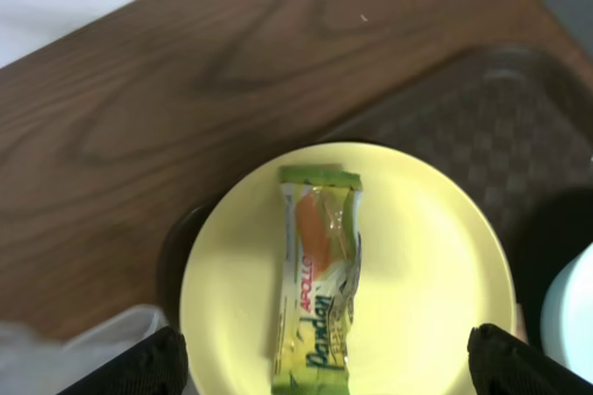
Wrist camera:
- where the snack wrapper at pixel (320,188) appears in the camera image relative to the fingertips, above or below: above
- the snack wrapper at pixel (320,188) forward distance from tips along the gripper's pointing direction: 0.146 metres
